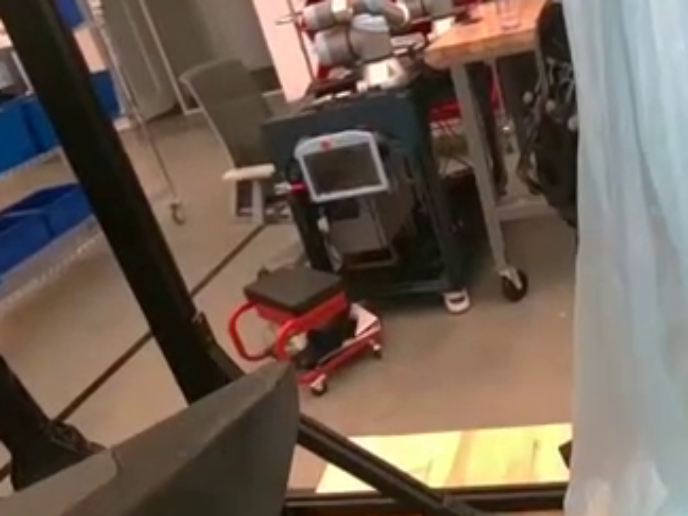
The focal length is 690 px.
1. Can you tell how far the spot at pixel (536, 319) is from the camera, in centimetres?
238.9 cm
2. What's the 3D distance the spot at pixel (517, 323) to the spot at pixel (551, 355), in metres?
0.254 m
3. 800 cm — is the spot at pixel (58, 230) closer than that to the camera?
Yes
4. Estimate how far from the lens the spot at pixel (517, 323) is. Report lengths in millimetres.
2412 mm
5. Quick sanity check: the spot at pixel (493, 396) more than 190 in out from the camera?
No
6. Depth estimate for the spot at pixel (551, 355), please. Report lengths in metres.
2.179 m
